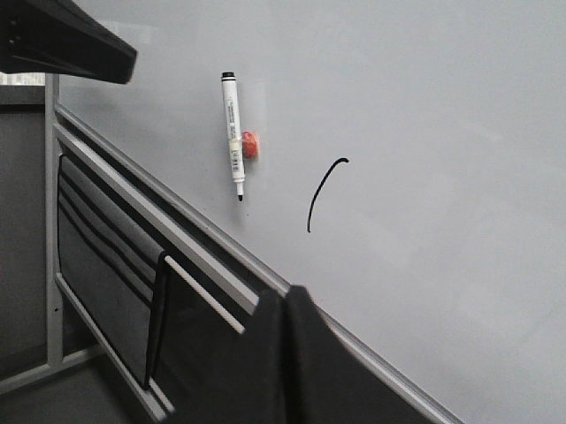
What's the z-distance of point (87, 28) from the camera?
A. 25.6 cm
B. 12.4 cm
A.
Depth of point (51, 217) minus depth of point (548, 410)?
A. 29.8 cm
B. 65.2 cm
C. 44.1 cm
B.
I'd like the distance from the camera to point (240, 256).
A. 90.9 cm
B. 50.5 cm
B.
Order point (450, 337) and point (312, 181) by distance to the camera: which is closest?
A. point (450, 337)
B. point (312, 181)
A.
Estimate, in the real 3D scene, the distance from point (312, 181) to point (87, 28).
A. 64.7 cm
B. 38.3 cm
C. 13.5 cm
D. 22.7 cm
D.
what is distance between point (51, 217) and point (450, 337)
A. 183.6 cm
B. 88.6 cm
C. 42.8 cm
D. 380.4 cm
B.
camera to point (427, 174) distance pls
A. 17.4 cm
B. 4.8 cm
C. 9.1 cm
D. 33.2 cm
D.
If I drew a straight line from point (548, 410) to point (427, 174), how long would it be?
A. 18.2 cm
B. 163.3 cm
C. 78.6 cm
D. 37.8 cm
A.
